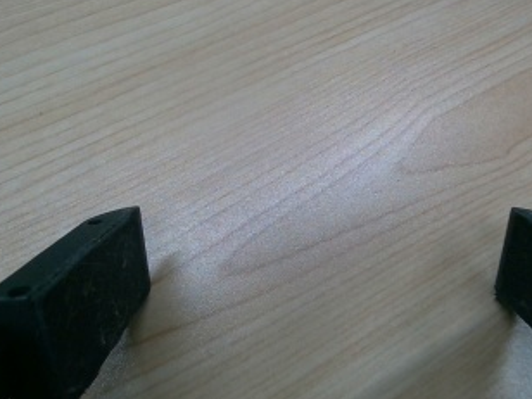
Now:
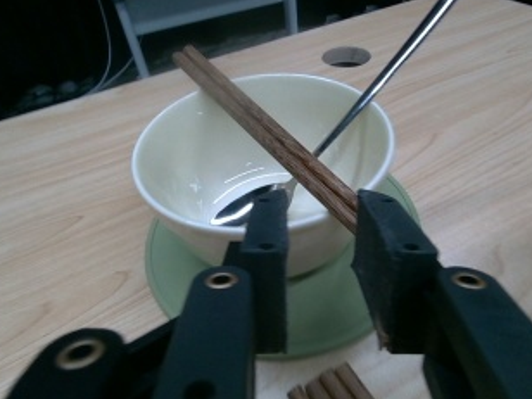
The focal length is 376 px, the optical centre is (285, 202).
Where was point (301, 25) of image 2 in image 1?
out of view
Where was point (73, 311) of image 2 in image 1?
out of view
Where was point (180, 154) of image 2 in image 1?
out of view
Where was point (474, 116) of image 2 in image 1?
out of view
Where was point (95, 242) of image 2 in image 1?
out of view
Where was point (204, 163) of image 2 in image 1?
out of view
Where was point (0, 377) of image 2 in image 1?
out of view
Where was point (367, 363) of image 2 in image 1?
out of view
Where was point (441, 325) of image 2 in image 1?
on the gripper
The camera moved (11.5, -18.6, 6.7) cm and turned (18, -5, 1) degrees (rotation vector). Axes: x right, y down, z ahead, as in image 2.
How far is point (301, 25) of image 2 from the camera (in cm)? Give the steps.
Same point in image 1: out of view, so can't triangulate
Depth by eye ≈ 195.7 cm
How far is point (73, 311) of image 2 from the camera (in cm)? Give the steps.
Same point in image 1: out of view, so can't triangulate
Depth by eye ≈ 19.8 cm
